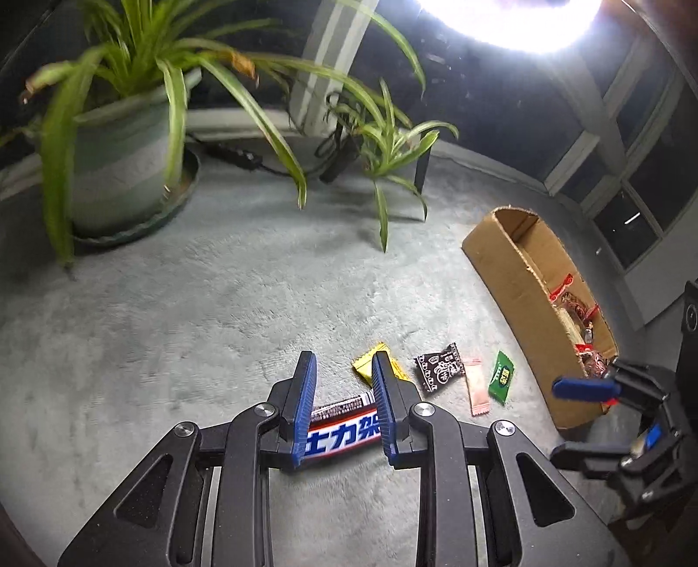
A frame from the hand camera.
Tell me if the spot at 254,328 is beyond 10 cm from the camera. Write 1 for yes and 0 for no.
=> 1
For this image, determine the depth of the spot at 288,233. [centimeters] Reply in plain English.
=> About 22.3 cm from the camera.
Estimate depth: the spot at 405,449. [centimeters] Reply in plain English.
=> That's 6.7 cm.
checking depth order, the spot at 302,277 or the spot at 239,93 nearer the camera? Reply in plain English.
=> The spot at 239,93 is the nearer one.
Need depth of the spot at 380,235 from the camera. [centimeters] Reply in plain English.
=> About 24.1 cm.
In this photo, does the spot at 406,135 lie less than 34 cm from the point the shot was taken from? Write 1 for yes and 0 for no.
=> 1
How distant is the spot at 406,135 from the spot at 239,93 in centimeters? Reply in plain English.
=> ~16.9 cm
